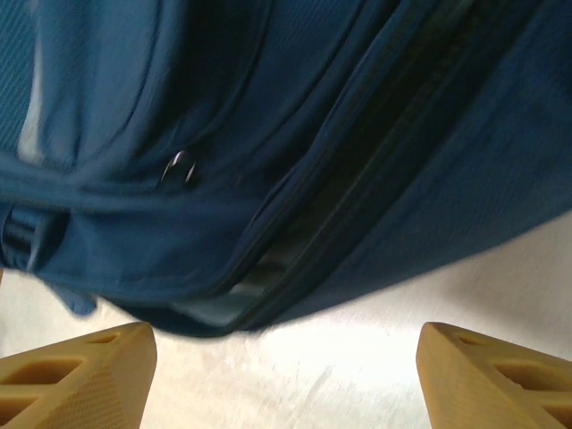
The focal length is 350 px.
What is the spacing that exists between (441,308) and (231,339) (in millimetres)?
90

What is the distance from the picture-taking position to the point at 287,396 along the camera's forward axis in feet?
0.470

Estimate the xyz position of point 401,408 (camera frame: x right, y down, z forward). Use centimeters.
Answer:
(4.0, 6.7, 11.9)

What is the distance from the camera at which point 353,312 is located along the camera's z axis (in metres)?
0.122

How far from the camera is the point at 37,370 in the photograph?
0.072 m

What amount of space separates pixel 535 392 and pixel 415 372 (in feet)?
0.194

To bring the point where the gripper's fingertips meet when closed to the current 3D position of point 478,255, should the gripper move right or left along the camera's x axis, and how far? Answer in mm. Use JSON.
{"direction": "right", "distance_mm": 55}

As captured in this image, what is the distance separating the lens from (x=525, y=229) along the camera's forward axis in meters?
0.092

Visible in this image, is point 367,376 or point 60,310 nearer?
point 367,376

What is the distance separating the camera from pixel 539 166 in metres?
0.088

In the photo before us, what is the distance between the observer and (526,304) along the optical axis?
0.096 meters

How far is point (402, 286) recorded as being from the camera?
11.3 cm

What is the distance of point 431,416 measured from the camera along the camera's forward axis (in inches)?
3.44

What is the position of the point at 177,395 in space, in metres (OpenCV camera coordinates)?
(-0.055, 0.094, 0.179)

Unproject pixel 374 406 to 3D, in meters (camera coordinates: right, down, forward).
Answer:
(0.032, 0.069, 0.124)

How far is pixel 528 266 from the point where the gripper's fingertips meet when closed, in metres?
0.068

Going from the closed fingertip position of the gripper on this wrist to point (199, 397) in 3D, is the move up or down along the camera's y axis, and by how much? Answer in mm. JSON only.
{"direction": "down", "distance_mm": 56}

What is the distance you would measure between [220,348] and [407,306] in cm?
8.8

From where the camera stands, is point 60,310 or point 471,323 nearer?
point 471,323

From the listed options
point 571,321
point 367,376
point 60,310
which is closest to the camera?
point 571,321

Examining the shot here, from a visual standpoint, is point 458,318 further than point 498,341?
Yes

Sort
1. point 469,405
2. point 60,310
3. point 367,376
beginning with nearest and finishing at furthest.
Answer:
point 469,405
point 367,376
point 60,310

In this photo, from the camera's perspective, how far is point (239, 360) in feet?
0.504

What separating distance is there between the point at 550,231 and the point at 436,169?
0.033 metres

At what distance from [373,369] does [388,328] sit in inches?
0.68

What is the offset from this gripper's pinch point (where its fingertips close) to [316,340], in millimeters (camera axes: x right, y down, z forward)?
(12, 14, 38)
